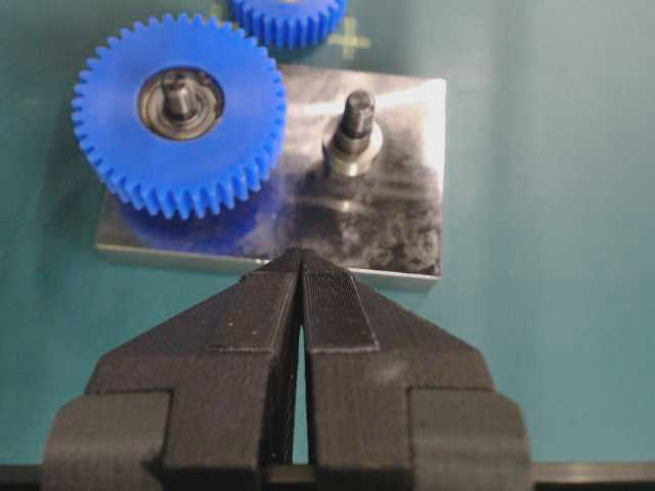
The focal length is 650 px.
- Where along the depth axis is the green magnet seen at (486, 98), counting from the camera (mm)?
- This photo doesn't show any green magnet.
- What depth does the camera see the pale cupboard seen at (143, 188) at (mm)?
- There isn't a pale cupboard in this view.
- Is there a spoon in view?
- nope
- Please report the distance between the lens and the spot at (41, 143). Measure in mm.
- 312 mm
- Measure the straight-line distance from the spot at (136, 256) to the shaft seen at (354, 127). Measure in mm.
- 110 mm
